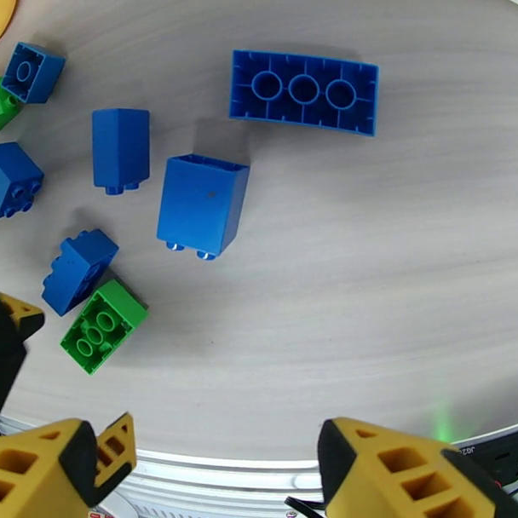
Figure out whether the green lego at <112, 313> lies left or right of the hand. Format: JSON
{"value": "left"}
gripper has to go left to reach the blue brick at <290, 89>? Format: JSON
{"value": false}
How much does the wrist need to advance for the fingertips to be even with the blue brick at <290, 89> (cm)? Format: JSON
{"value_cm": 9.4}
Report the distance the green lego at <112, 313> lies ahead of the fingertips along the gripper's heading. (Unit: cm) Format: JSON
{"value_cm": 11.2}
